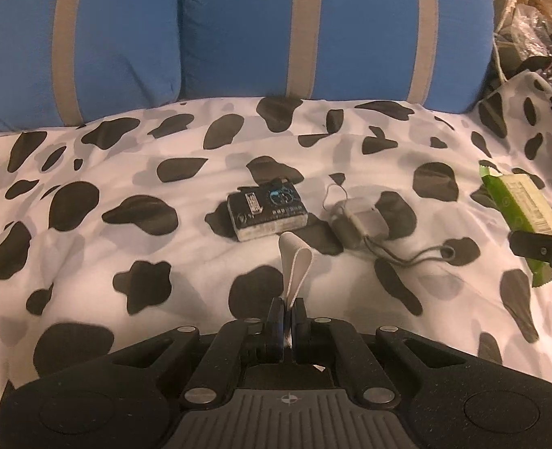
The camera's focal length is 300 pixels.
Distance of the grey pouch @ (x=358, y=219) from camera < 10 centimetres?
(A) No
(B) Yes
(A) No
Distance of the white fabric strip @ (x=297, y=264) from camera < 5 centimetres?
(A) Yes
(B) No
(B) No
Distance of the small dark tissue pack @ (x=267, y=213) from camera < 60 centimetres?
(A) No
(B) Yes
(B) Yes
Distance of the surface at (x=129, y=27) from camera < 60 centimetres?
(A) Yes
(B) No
(A) Yes
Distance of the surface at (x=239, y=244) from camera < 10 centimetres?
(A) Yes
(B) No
(B) No
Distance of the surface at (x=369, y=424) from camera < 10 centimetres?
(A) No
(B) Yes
(B) Yes
